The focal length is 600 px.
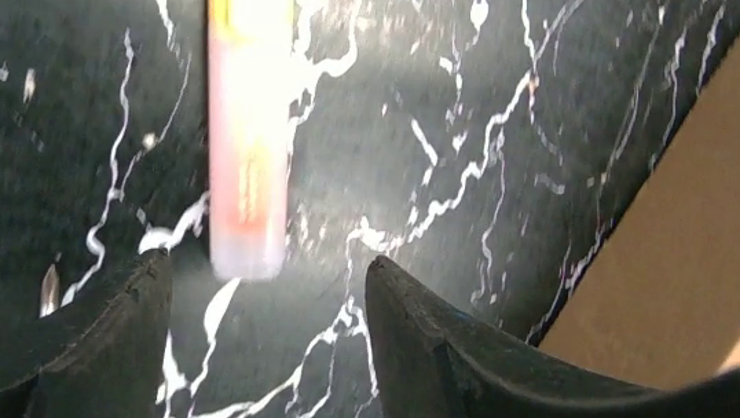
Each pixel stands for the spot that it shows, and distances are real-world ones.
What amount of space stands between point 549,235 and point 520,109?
0.05 m

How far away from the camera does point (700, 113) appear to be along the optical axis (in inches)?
9.06

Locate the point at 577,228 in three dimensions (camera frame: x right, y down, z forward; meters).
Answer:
(0.075, 0.007, 0.235)

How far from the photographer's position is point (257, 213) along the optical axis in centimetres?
17.8

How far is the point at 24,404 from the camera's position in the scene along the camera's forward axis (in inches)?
2.21

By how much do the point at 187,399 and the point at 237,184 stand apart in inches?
3.20

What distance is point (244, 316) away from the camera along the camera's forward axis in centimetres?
19.8

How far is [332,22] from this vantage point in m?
0.18

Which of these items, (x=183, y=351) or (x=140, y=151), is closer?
(x=140, y=151)

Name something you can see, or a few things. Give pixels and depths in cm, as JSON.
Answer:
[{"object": "pale marker", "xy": [249, 68], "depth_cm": 16.4}]

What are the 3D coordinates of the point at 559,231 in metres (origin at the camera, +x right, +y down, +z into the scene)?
(0.068, 0.008, 0.232)

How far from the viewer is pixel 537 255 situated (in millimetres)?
232

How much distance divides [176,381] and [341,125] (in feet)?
0.34

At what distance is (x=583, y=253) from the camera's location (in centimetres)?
23.9

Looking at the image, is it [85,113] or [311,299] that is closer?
[85,113]

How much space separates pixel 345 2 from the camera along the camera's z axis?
0.18m

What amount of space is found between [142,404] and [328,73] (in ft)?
0.38

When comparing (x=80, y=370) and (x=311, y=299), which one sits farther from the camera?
(x=311, y=299)
